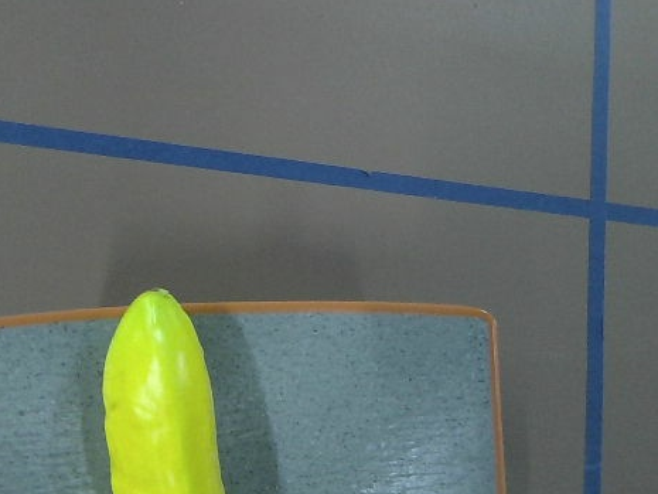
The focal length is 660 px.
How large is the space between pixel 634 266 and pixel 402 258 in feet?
0.454

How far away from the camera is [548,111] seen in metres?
0.369

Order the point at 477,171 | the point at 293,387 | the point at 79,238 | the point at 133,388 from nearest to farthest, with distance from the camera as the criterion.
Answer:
1. the point at 133,388
2. the point at 293,387
3. the point at 79,238
4. the point at 477,171

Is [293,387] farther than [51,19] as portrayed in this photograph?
No

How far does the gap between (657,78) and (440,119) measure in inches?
5.57

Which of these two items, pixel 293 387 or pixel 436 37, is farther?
pixel 436 37

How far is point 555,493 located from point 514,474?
0.026 metres

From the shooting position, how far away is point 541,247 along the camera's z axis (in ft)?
1.183

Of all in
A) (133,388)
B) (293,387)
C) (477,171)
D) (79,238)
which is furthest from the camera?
(477,171)

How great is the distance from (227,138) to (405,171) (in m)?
0.094

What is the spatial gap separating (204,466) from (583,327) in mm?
226

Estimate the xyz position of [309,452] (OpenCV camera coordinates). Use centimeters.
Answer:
(-0.8, 8.4, 27.1)

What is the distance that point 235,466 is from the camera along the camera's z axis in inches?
10.25

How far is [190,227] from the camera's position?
31.5cm

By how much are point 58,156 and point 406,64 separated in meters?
0.183

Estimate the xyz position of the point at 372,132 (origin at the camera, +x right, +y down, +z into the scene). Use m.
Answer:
(0.023, -0.060, 0.342)

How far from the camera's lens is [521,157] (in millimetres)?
363

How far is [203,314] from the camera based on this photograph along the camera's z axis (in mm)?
258

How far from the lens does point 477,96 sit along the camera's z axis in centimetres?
35.9

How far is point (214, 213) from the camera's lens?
0.318m

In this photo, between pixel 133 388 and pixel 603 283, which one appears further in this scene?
pixel 603 283

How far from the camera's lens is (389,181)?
0.342m

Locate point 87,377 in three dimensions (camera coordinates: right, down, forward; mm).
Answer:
(-92, 49, 247)
